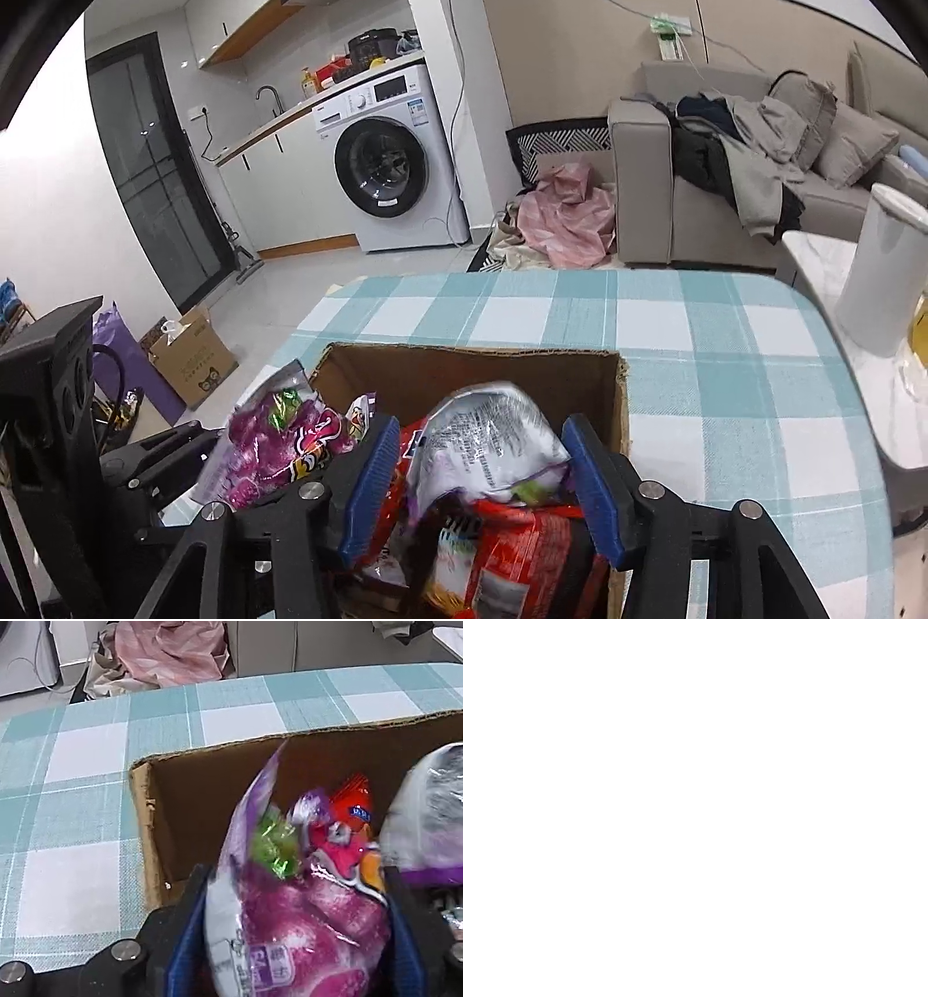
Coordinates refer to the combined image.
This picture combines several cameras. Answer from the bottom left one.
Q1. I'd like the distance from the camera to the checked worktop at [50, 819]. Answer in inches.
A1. 14.2

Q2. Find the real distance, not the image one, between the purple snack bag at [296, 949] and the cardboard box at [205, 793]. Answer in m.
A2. 0.149

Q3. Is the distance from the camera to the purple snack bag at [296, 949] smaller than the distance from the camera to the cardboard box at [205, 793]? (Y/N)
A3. Y

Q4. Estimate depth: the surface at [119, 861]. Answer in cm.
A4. 32.4

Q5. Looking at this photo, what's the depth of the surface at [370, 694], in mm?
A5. 452

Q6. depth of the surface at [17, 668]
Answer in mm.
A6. 1395

